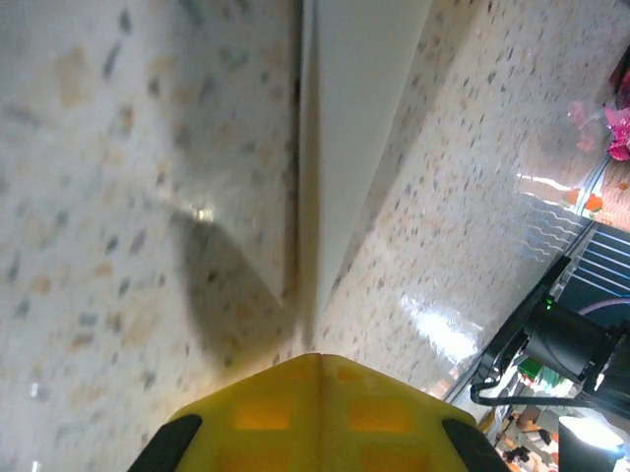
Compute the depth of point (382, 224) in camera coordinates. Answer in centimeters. 9.8 cm.
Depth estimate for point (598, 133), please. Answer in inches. 10.0 in.
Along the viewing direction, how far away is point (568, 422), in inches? 35.3 in.
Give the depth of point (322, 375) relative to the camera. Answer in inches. 3.1 in.
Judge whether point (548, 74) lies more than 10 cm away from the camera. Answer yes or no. Yes.
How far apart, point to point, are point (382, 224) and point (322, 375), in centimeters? 4.0 cm.
